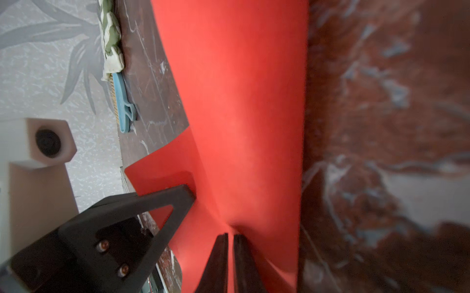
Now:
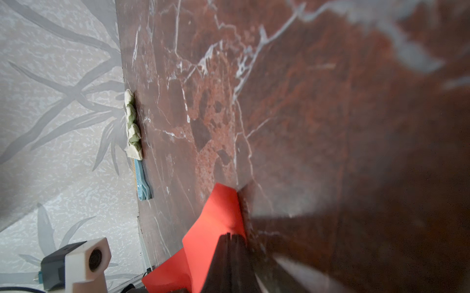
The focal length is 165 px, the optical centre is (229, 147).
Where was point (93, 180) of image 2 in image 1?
[63, 115]
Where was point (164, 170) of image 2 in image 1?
[157, 40]
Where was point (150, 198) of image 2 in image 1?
[136, 119]
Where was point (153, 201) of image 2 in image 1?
[141, 121]
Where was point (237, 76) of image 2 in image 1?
out of view
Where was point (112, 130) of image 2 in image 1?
[84, 53]
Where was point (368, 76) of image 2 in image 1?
out of view
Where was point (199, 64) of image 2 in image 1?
out of view
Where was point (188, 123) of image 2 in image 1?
out of view
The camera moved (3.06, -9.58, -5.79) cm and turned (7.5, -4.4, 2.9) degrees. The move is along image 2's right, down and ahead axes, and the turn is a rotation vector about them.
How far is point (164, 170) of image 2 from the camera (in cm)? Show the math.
Same point in image 1: (157, 40)
Lens distortion: small, but non-square pixels can throw off triangulation
Depth by eye ≈ 22.2 cm
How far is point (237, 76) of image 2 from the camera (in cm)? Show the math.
Same point in image 1: out of view, so can't triangulate
Depth by eye ≈ 8.1 cm
